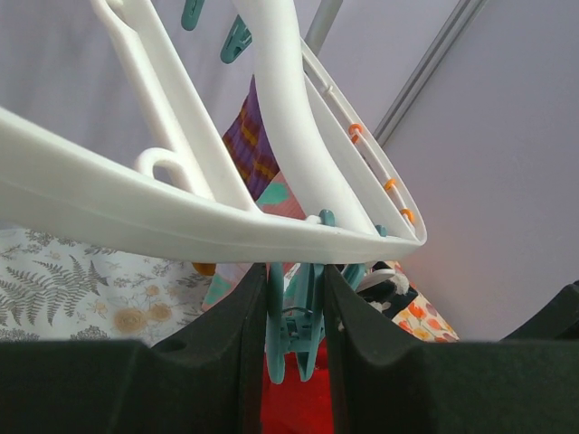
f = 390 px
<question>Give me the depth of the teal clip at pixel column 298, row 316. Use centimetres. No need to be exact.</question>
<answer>14</answer>
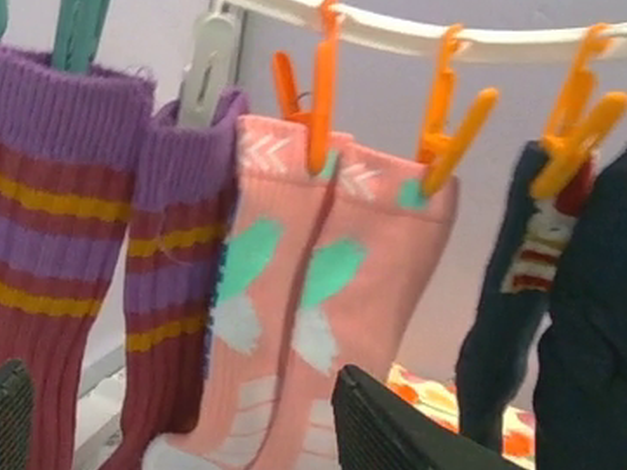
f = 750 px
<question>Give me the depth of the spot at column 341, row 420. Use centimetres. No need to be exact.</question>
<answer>14</answer>
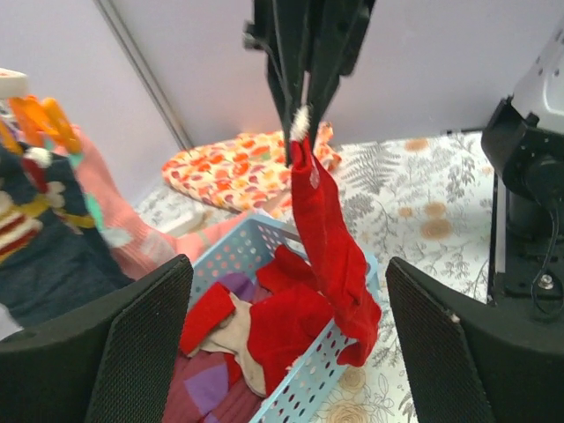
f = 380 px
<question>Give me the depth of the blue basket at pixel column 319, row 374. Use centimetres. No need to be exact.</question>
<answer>34</answer>
